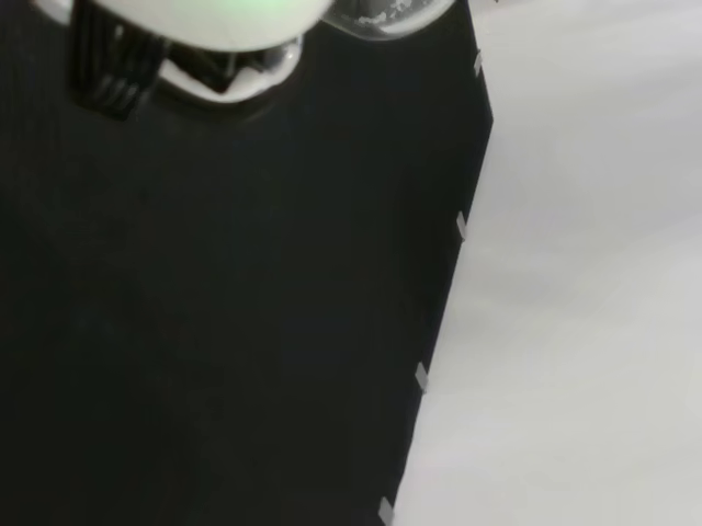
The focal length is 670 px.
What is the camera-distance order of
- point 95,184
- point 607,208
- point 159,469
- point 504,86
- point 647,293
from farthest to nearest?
point 504,86 > point 607,208 > point 647,293 > point 159,469 > point 95,184

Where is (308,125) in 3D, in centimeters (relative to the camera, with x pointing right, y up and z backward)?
(-3.8, 11.8, -56.9)

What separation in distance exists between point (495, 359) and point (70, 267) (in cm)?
57.8

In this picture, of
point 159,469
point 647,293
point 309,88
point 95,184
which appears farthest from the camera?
point 647,293

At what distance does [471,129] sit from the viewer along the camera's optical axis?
1.001 m

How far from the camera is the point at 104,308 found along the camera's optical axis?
370 mm

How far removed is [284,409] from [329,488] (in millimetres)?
117

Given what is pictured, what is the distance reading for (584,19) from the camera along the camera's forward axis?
1166mm

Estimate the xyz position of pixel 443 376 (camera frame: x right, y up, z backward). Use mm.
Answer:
(112, -141, -836)

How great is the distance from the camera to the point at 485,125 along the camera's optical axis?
1.069m

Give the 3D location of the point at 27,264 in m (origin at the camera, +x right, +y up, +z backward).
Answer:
(-0.158, 0.000, -0.327)

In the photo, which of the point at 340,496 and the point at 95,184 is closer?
the point at 95,184

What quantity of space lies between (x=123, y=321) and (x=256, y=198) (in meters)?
0.154

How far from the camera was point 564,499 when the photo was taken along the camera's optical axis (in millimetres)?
679

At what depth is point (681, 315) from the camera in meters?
0.750

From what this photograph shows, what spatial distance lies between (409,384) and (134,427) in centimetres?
44.4

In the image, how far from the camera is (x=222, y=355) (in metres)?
0.465

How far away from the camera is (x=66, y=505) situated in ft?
1.147

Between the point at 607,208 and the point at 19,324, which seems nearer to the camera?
the point at 19,324

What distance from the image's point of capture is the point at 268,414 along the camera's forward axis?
0.518 m

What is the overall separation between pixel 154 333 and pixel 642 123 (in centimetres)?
79.8

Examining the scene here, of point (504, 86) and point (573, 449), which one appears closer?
point (573, 449)

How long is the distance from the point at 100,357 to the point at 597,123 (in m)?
0.841
